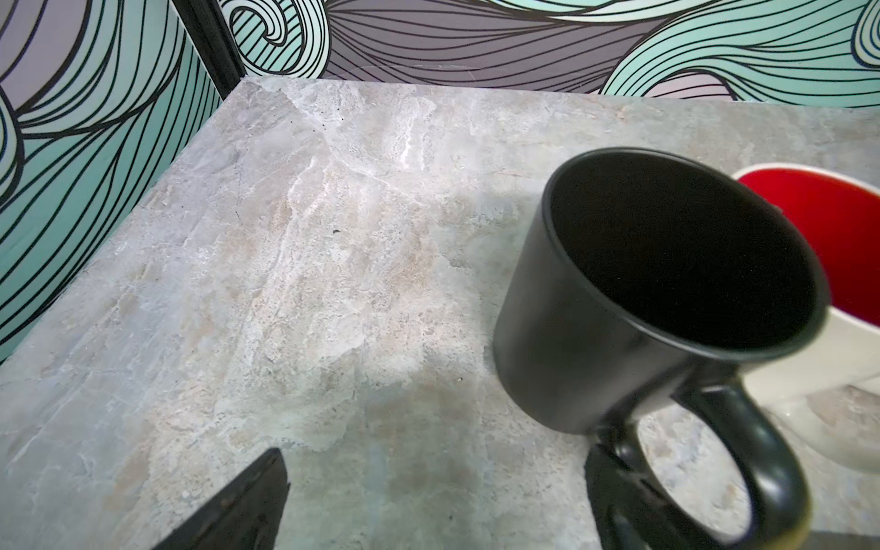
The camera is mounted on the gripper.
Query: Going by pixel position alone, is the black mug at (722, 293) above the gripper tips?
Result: Yes.
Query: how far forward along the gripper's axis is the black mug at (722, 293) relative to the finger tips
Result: About 3.8 cm along the axis.
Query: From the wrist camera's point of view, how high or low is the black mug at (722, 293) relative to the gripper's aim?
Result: A correction of 3.3 cm up.
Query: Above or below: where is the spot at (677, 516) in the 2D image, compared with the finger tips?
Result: The spot at (677, 516) appears below the finger tips in the 2D image.
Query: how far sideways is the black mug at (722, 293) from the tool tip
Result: 10.9 cm right to line up with the black mug at (722, 293).
